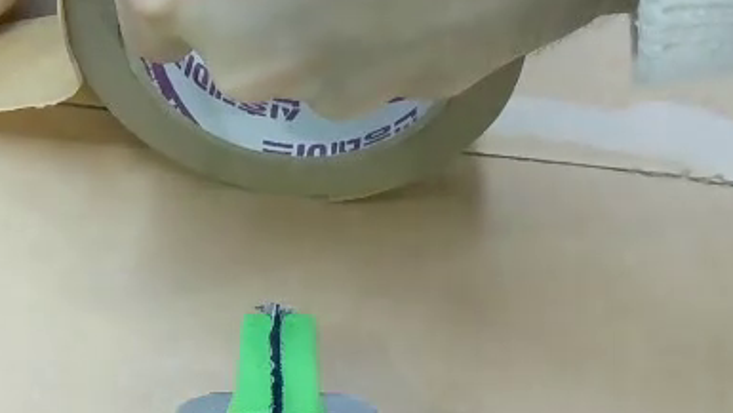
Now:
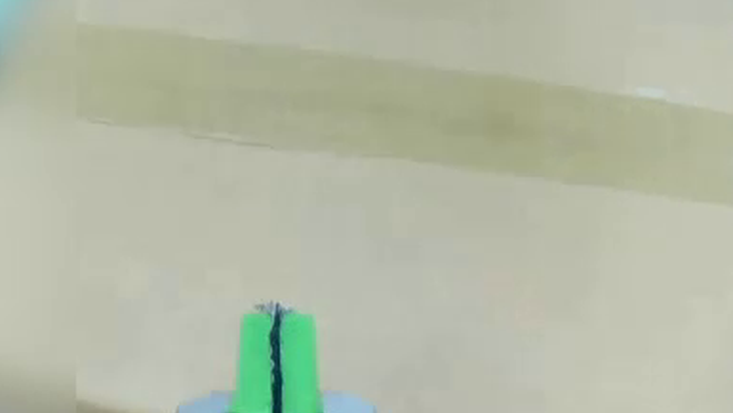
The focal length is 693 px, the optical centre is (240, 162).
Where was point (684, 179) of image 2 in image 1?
[717, 195]
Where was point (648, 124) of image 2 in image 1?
[670, 136]
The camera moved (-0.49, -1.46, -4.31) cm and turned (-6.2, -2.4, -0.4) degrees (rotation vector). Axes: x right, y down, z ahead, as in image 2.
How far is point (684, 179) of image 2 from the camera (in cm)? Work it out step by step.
In image 1: (717, 195)
Lens distortion: too large to triangulate
Depth by eye ≈ 22.4 cm
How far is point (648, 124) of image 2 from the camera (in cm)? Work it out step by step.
In image 1: (670, 136)
Lens distortion: too large to triangulate
Depth by eye ≈ 24.2 cm
